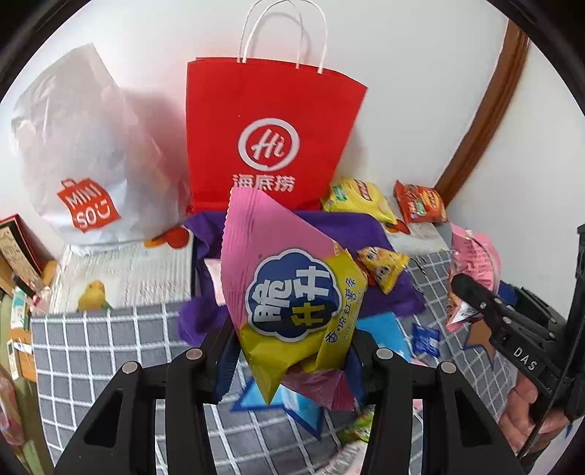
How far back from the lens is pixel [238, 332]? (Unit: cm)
8.6 cm

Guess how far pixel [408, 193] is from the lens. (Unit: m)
0.516 m

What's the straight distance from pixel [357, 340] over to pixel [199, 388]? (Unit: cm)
6.4 cm

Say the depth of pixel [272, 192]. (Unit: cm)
35.2 cm

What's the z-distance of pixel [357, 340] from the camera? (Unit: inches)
3.4 in

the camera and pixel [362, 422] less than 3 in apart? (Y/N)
N

